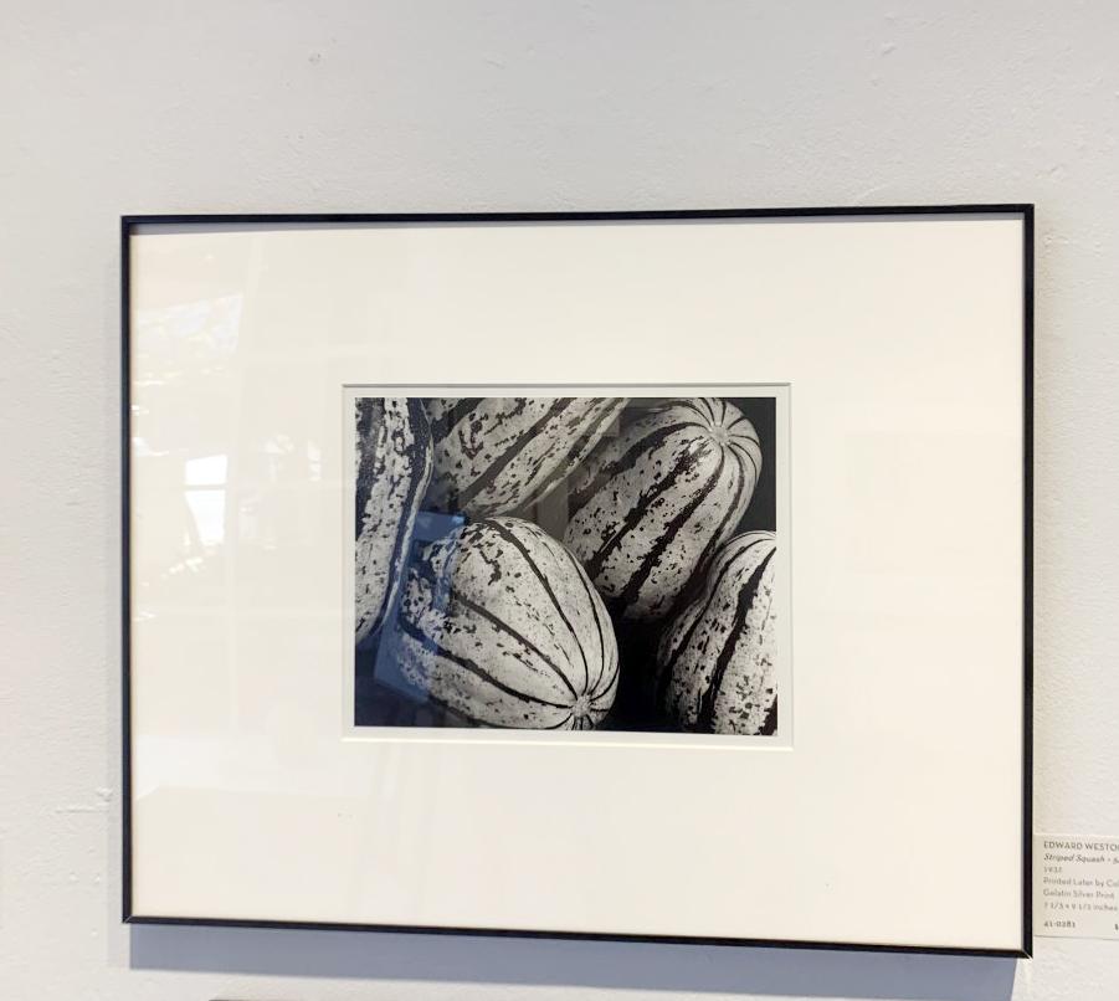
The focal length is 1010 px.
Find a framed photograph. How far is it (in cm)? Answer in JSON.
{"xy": [581, 571], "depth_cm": 57.1}
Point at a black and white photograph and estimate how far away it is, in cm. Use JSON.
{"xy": [566, 563], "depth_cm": 57.1}
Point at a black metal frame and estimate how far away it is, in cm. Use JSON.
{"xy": [549, 216], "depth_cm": 57.8}
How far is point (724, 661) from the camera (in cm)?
57.0
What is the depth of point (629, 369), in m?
0.577
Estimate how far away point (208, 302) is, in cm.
59.4
